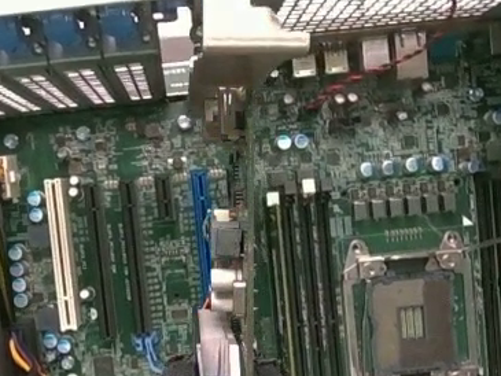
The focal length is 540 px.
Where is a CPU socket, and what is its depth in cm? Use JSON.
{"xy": [411, 301], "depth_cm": 31.5}
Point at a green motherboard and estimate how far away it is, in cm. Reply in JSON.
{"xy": [395, 187], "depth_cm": 31.4}
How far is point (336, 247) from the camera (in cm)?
31.6
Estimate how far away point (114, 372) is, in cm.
31.7
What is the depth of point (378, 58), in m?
0.28
